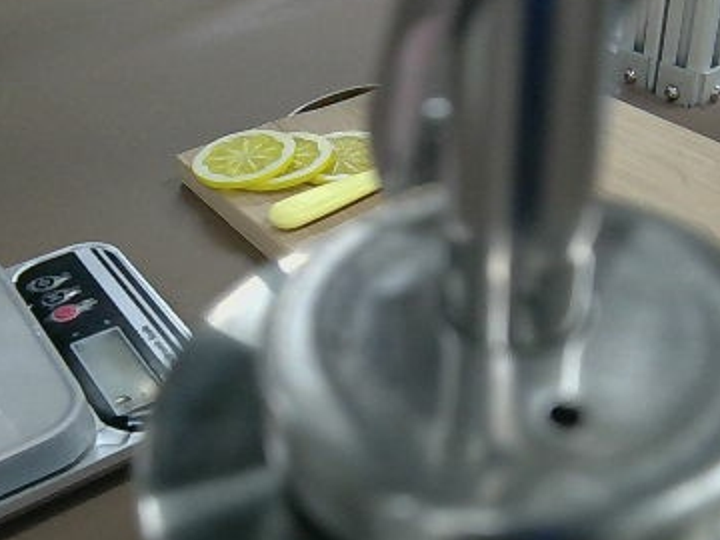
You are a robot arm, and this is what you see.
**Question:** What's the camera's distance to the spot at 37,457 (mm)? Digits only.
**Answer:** 321

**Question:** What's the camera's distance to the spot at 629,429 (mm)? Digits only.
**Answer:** 93

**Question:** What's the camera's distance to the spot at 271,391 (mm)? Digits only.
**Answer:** 103

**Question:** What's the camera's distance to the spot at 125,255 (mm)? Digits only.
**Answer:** 485

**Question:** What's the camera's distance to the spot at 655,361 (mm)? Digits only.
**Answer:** 101

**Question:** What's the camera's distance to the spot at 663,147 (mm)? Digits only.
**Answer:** 507

